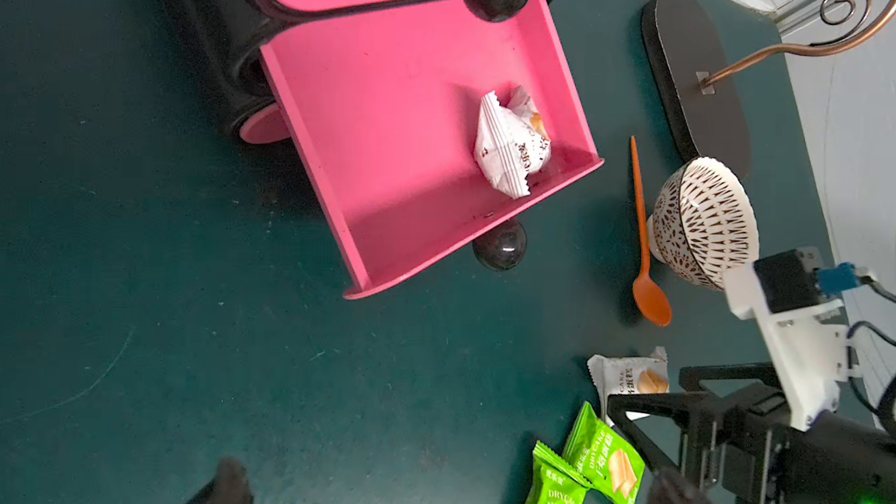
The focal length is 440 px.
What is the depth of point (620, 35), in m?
0.459
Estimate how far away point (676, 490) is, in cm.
8.7
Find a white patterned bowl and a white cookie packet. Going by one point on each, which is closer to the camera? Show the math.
White patterned bowl: pixel (703, 227), depth: about 43.0 cm
White cookie packet: pixel (514, 145), depth: about 23.1 cm
Depths: 23.1 < 43.0
Closer to the camera: white cookie packet
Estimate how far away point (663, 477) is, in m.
0.093
